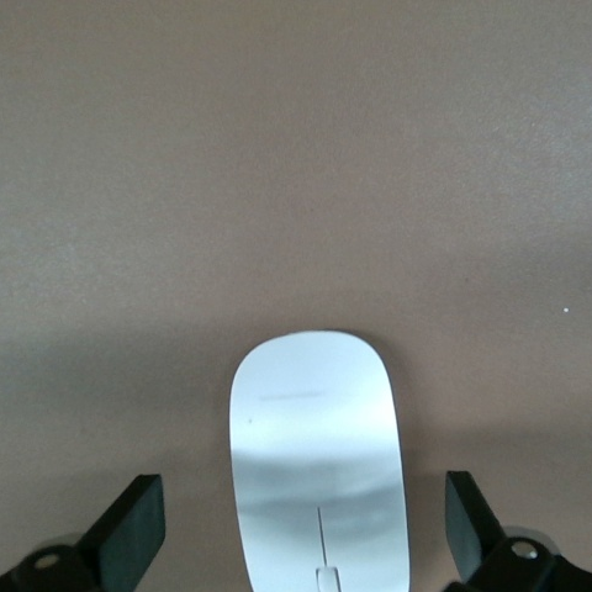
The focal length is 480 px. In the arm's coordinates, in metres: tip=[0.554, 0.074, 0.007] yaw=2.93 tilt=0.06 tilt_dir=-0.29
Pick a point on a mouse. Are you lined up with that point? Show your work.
Mouse: pixel (313, 433)
Going straight down, the gripper lands at: (307, 480)
Error right in the image ≈ 0.003 m
Error up in the image ≈ 0.016 m
Image right, in the arm's axes = (cos(yaw), sin(yaw)) = (cos(2.93), sin(2.93)) = (-0.978, 0.210)
Image up, in the arm's axes = (-sin(yaw), cos(yaw)) = (-0.210, -0.978)
Move = error right × image right + error up × image up = 0.003 × (-0.978, 0.210) + 0.016 × (-0.210, -0.978) = (-0.006, -0.015) m
New position = tip + move = (0.554, 0.074) + (-0.006, -0.015) = (0.548, 0.059) m
Length of the move = √((-0.006)² + (-0.015)²) = 0.016 m
Lined up (within 0.02 m)? 0.016 < 0.02, so yes
